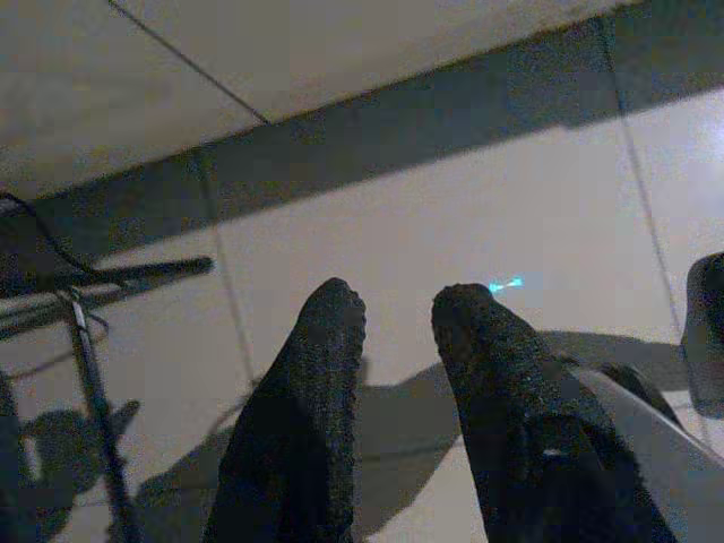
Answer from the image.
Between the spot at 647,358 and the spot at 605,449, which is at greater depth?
the spot at 647,358

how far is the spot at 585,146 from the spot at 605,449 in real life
609 mm

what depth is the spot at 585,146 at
584 mm

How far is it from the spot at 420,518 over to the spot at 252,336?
344 mm

